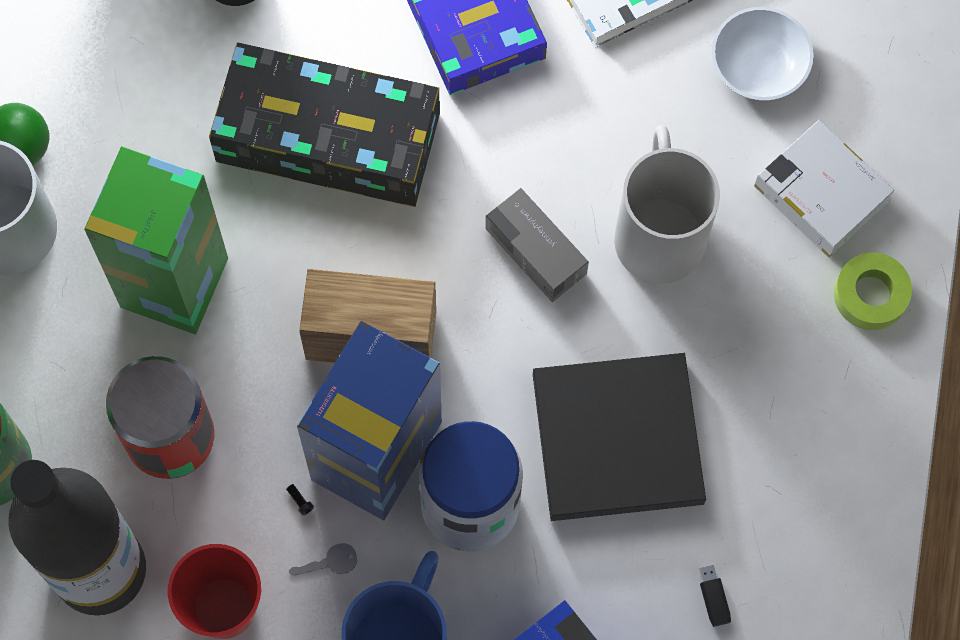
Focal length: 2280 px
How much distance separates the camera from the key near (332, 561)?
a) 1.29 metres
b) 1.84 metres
b
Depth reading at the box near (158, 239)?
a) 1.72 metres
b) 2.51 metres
a
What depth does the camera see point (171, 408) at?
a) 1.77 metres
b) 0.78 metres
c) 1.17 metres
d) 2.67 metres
a
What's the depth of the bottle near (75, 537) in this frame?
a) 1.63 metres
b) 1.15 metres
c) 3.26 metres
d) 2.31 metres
a
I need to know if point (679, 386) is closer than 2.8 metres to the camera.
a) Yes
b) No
a
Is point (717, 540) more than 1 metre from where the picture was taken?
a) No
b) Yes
b
